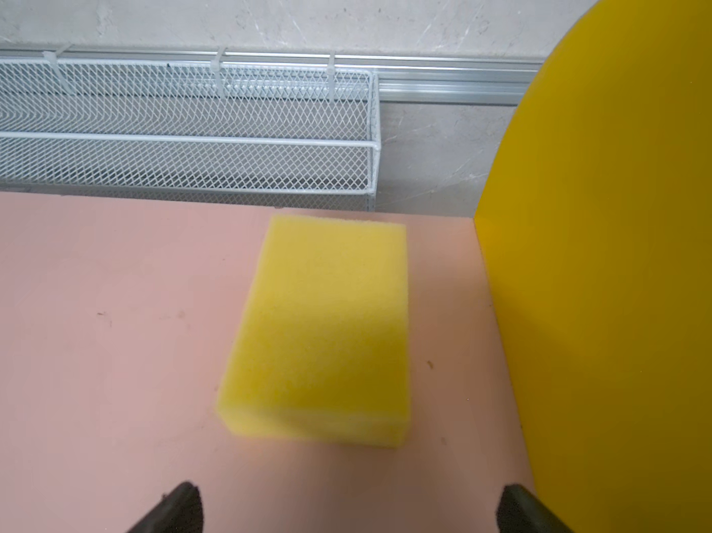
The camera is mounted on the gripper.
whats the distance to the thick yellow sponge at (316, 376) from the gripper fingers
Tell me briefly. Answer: About 1.6 inches straight-line.
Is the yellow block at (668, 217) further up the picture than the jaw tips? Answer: Yes.
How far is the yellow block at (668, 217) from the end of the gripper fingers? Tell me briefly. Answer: My estimate: 4.2 inches.
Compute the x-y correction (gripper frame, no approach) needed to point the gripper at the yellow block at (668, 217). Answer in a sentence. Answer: Shift 3.1 inches right and 2.7 inches up.
